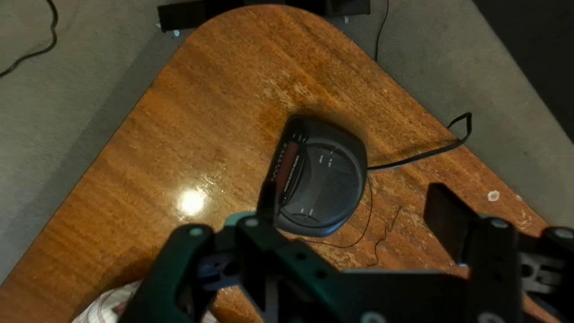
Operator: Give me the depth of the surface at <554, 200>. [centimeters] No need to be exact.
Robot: 123 centimetres
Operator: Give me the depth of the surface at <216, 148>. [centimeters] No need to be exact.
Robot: 40 centimetres
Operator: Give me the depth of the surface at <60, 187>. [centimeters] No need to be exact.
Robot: 117 centimetres
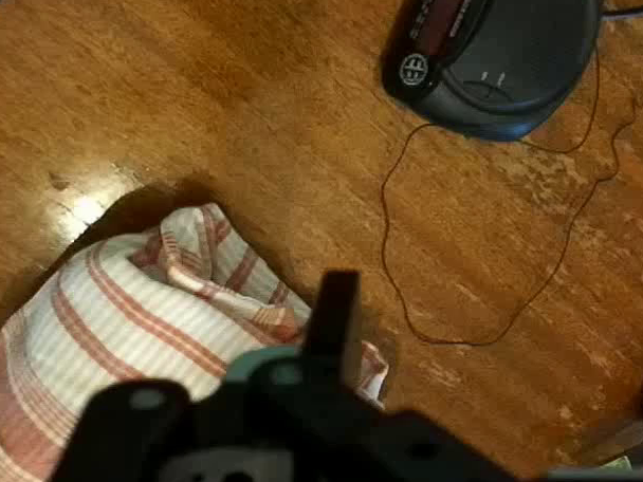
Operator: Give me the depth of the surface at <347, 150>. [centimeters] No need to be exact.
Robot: 48 centimetres
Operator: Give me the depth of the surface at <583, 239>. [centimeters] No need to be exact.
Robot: 52 centimetres
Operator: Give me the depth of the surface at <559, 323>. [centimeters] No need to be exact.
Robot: 54 centimetres
